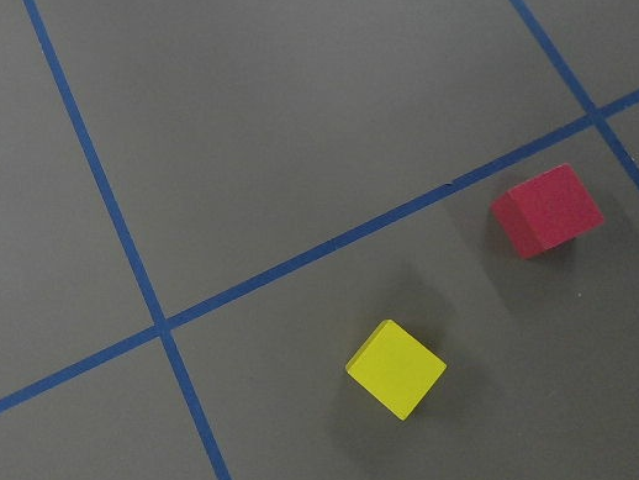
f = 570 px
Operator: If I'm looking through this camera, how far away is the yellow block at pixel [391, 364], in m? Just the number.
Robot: 0.403
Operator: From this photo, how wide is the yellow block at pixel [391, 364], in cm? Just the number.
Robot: 5.2
